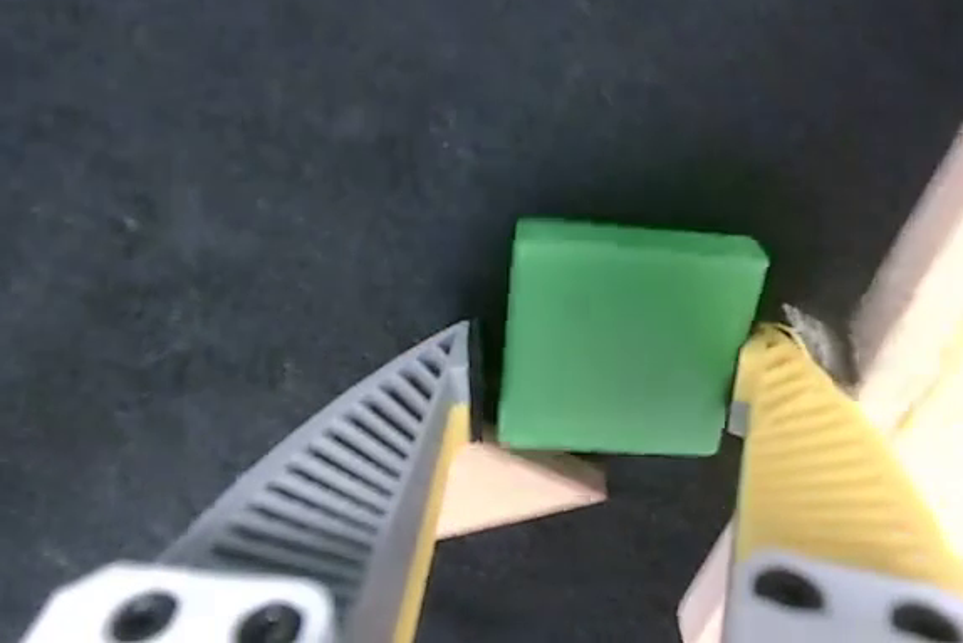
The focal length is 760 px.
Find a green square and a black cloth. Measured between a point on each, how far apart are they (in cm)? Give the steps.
Green square: at (628, 319), depth: about 10.7 cm
Black cloth: at (299, 64), depth: about 10.0 cm
Gap across the image: about 5.6 cm
Depth gap = 10.7 - 10.0 = 0.7 cm
Straight-line distance = sqrt(gap across the image^2 + depth gap^2) = sqrt(5.6^2 + 0.7^2) = 5.6 cm
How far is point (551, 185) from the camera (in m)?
0.108
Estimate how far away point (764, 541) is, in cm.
8.0
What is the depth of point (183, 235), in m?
0.111
